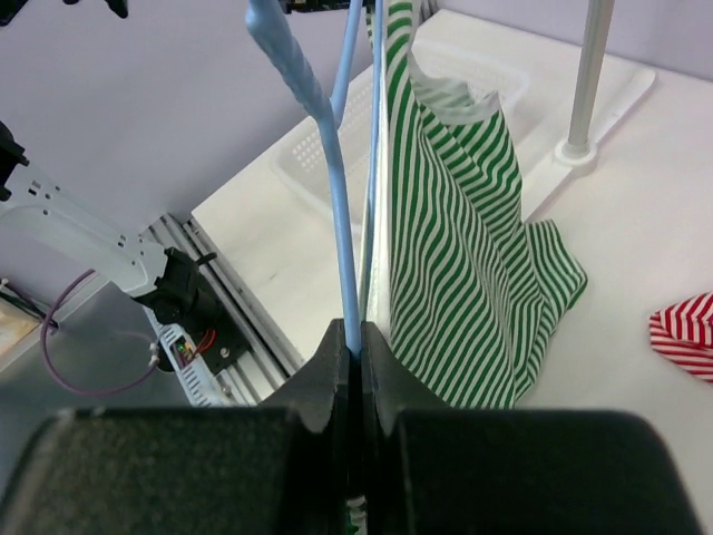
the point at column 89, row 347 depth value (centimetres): 76.1
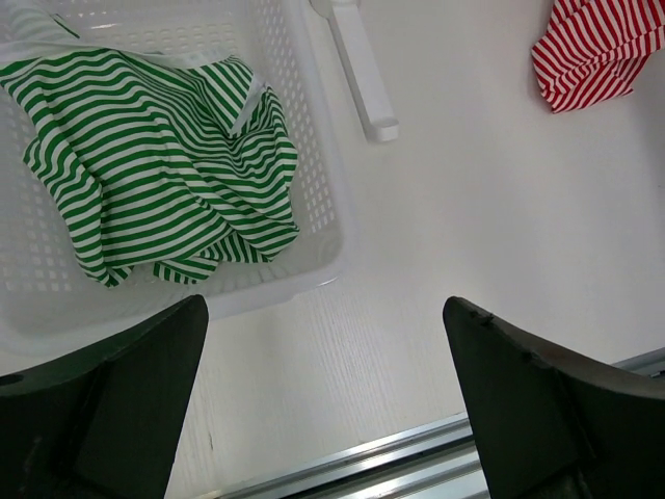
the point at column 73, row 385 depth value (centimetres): 7.1
